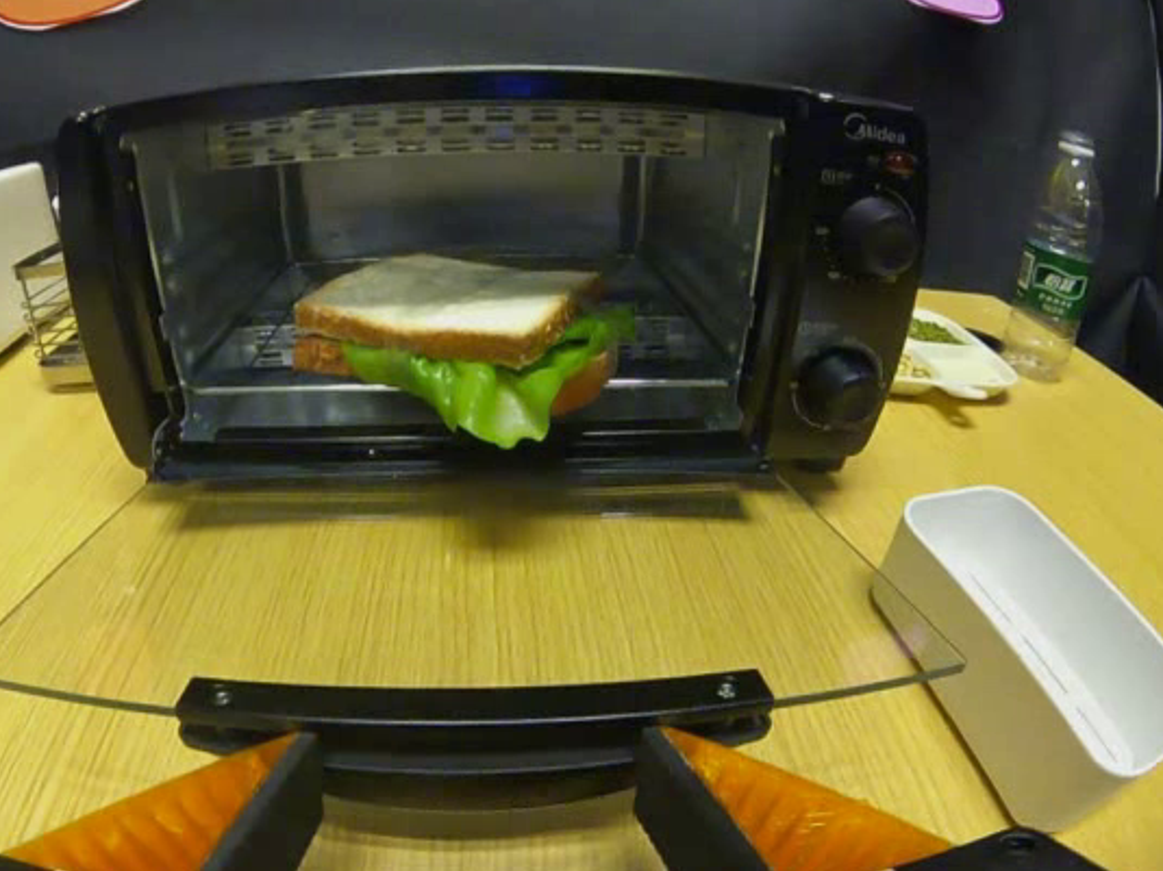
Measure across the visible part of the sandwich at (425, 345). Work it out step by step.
True size ≈ 12.6 cm
Edges: (296, 332), (612, 366)
Size in the image = √((612 - 296)² + (366 - 332)²) = 318 px
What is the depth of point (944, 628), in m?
0.178
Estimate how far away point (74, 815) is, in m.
0.157
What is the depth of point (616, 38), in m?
0.499
